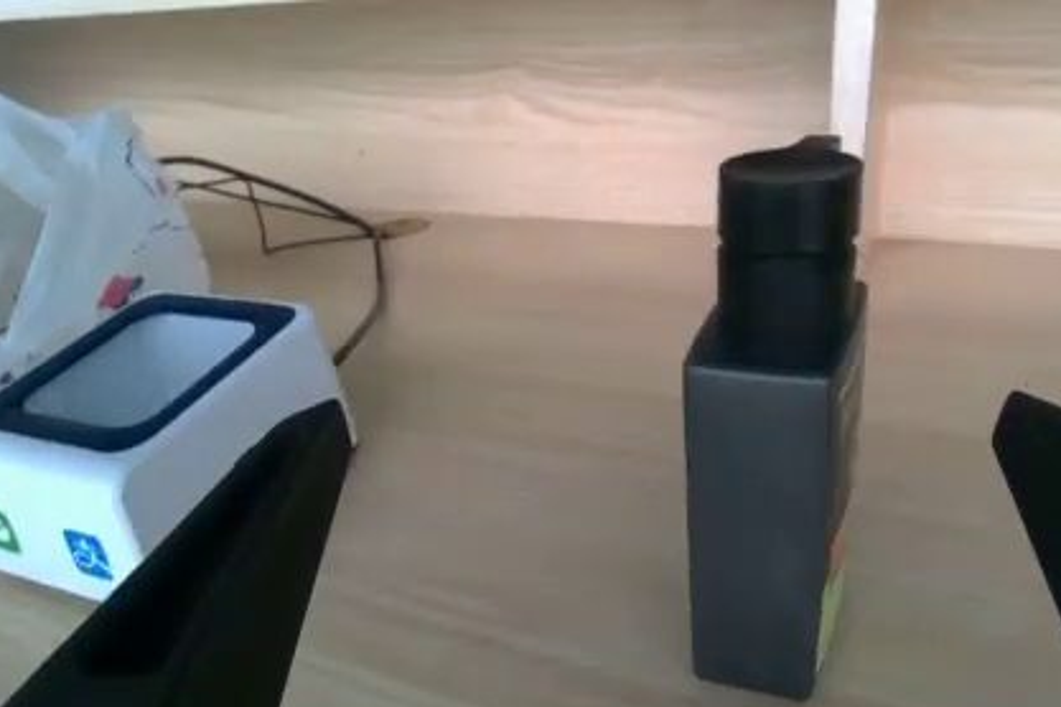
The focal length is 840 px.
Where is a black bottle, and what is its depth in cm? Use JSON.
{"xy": [777, 354], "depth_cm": 18.4}
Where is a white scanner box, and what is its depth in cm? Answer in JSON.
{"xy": [92, 453], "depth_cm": 26.8}
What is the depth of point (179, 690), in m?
0.073
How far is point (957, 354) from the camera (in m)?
0.400
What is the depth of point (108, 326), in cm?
34.4
